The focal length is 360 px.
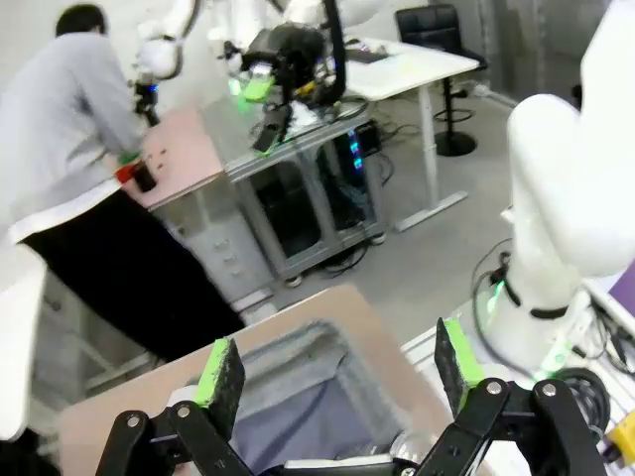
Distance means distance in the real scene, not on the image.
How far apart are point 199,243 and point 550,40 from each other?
8.607 ft

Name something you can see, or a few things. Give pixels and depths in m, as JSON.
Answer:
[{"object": "basket", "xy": [288, 346], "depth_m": 0.427}]

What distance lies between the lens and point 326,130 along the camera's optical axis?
54.08 inches

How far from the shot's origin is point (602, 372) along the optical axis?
1.421ft

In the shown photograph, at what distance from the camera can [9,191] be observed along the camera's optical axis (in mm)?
633

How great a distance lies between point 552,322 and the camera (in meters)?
0.415

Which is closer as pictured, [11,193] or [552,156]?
[552,156]

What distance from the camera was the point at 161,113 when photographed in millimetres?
2171

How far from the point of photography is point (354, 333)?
19.52 inches

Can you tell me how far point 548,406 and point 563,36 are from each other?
272.9 centimetres

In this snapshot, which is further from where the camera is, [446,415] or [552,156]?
[446,415]

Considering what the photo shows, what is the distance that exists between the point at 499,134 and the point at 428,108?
1.356m

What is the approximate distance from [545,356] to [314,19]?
0.599m

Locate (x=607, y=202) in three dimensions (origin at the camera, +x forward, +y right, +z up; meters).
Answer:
(0.240, 0.253, 0.036)

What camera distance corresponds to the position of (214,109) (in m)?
1.947

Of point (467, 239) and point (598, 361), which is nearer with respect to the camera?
point (598, 361)

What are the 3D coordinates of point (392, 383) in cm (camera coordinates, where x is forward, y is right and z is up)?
(42.5, 9.4, -17.6)

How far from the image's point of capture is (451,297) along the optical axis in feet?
5.063
